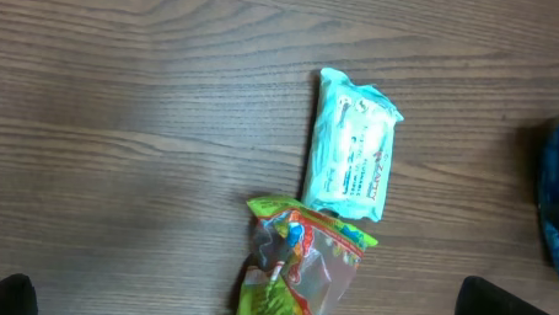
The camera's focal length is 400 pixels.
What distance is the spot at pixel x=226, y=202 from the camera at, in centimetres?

34.9 cm

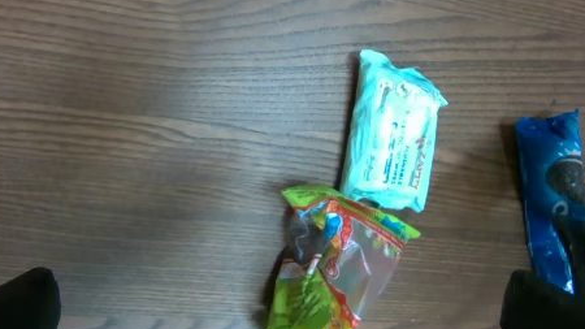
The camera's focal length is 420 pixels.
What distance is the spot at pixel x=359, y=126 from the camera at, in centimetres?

34.3 cm

